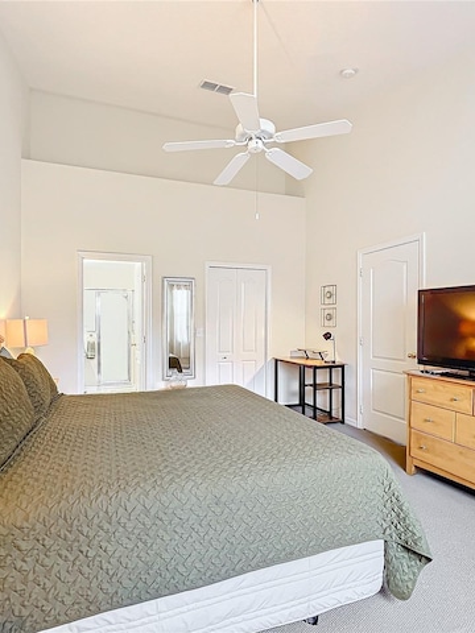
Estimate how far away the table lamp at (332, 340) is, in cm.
476.2
